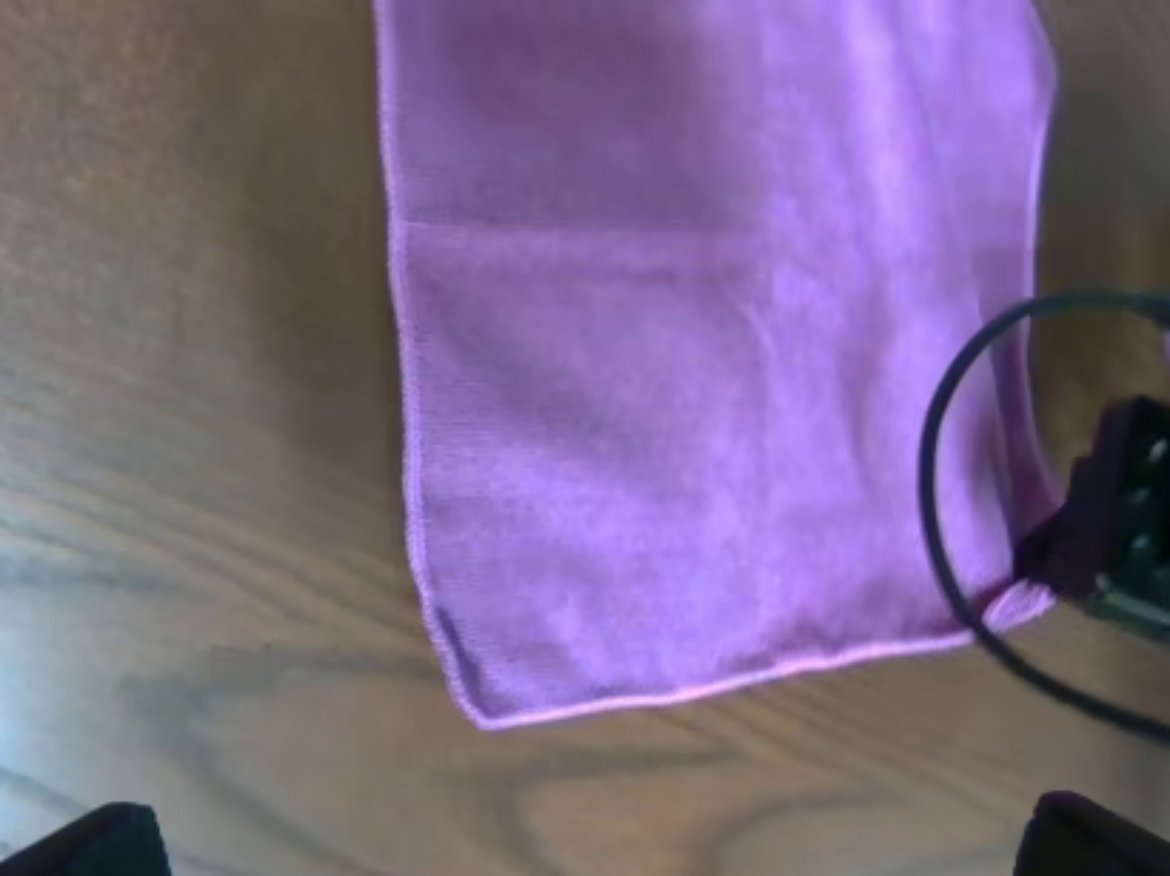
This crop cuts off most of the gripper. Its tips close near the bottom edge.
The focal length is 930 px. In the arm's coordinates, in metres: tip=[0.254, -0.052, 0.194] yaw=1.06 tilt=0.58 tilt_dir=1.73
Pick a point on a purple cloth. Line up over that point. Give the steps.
Purple cloth: pixel (717, 181)
Where the gripper would land: (253, 558)
Gap right in the picture ≈ 0.163 m
Gap up in the picture ≈ 0.129 m
Picture right, in the arm's axes = (cos(yaw), sin(yaw)) = (cos(1.06), sin(1.06)) = (0.489, 0.872)
Picture up, in the arm's axes = (-sin(yaw), cos(yaw)) = (-0.872, 0.489)
Move = gap right × picture right + gap up × picture up = 0.163 × (0.489, 0.872) + 0.129 × (-0.872, 0.489) = (-0.033, 0.205) m
Goal = tip + move = (0.254, -0.052) + (-0.033, 0.205) = (0.221, 0.153) m
Length of the move = √((-0.033)² + 0.205²) = 0.208 m
Lined up before the move (within 0.02 m)? 0.208 ≥ 0.02, so no
